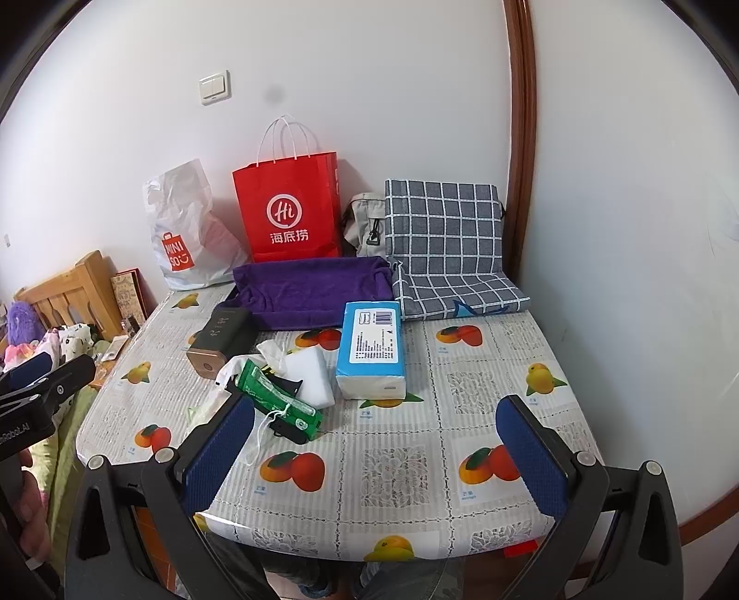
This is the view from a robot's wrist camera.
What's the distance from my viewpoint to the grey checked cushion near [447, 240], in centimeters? about 59.0 centimeters
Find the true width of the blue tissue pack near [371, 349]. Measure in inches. about 3.5 inches
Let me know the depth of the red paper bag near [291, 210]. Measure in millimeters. about 602 millimeters
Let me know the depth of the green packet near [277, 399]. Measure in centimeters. about 32.9 centimeters
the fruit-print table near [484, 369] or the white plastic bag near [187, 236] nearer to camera the fruit-print table
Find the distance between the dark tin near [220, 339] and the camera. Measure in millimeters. about 400 millimeters
